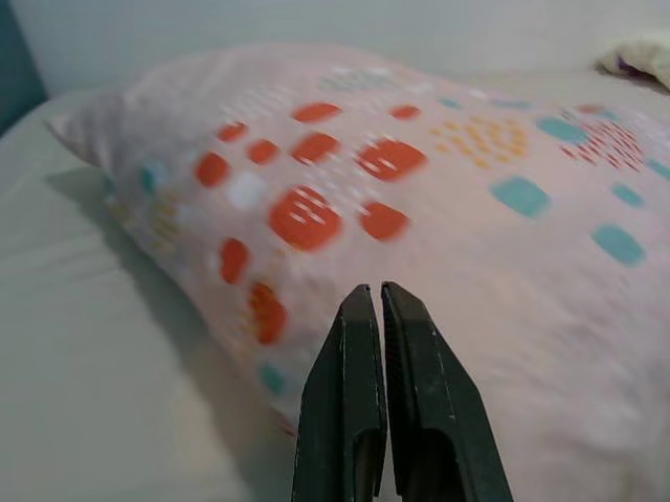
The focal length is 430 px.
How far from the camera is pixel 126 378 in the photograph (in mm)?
329

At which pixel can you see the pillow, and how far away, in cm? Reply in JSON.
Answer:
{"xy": [345, 178], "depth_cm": 25.0}

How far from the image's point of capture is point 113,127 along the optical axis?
1.396 ft

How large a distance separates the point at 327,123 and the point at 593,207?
0.169 meters

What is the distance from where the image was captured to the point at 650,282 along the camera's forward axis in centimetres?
21.2

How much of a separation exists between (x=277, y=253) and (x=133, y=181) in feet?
0.702

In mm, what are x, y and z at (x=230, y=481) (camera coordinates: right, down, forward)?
(-64, 147, 266)

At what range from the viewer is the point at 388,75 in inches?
14.38

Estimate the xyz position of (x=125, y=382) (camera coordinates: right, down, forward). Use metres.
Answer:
(-0.159, 0.104, 0.326)

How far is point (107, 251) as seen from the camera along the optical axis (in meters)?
0.461

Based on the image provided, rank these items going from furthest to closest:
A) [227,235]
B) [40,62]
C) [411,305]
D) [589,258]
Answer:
[40,62] → [227,235] → [589,258] → [411,305]

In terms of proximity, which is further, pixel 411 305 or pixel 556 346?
pixel 556 346

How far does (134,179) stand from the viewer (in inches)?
14.81

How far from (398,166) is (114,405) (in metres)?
0.263

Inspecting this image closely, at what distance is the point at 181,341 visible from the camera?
0.352m

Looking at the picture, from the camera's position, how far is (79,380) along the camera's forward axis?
0.331 meters

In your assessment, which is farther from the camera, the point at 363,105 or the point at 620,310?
the point at 363,105

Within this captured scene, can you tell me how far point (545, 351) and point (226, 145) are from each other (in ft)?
0.771
